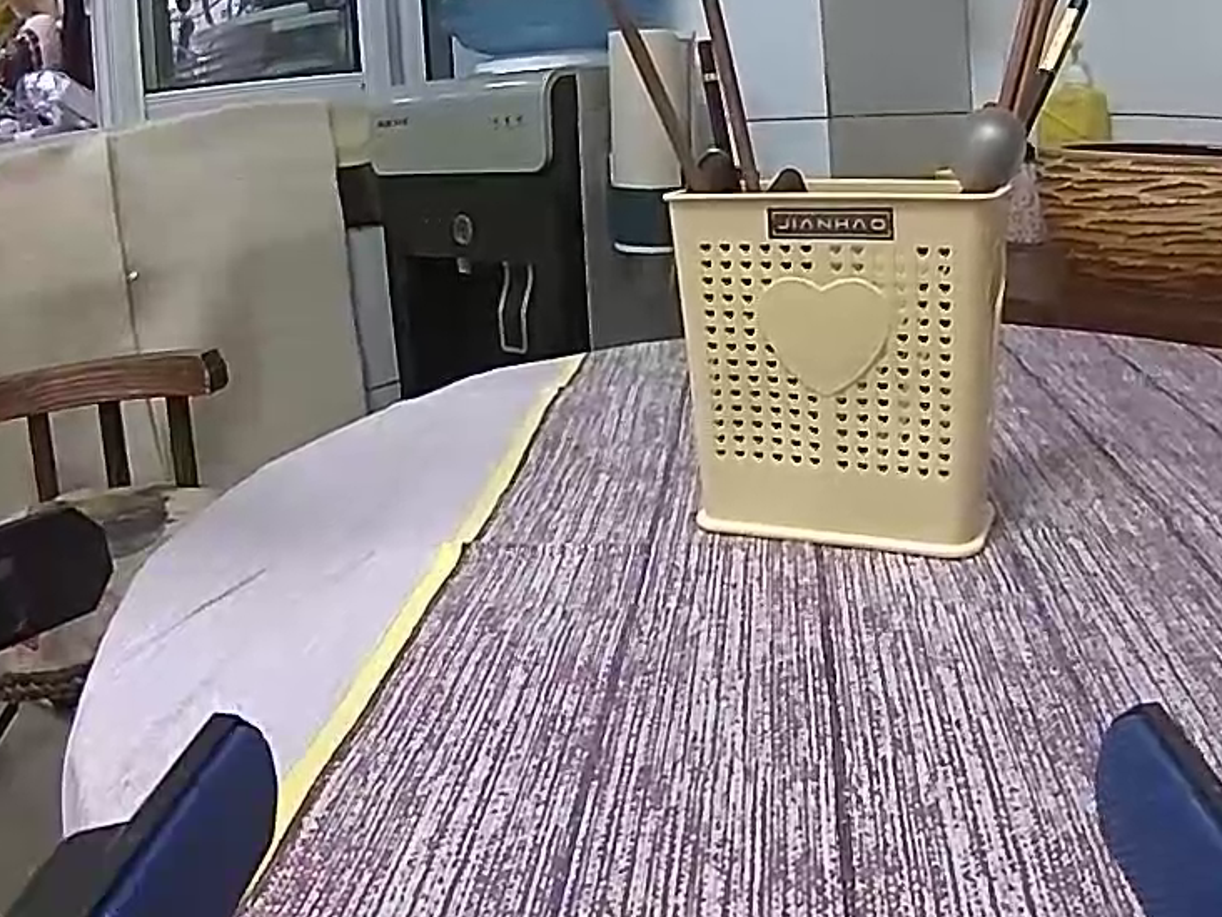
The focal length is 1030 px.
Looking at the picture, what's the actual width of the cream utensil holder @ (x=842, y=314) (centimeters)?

13.3 centimeters wide.

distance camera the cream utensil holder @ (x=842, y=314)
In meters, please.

That's 0.415 meters.

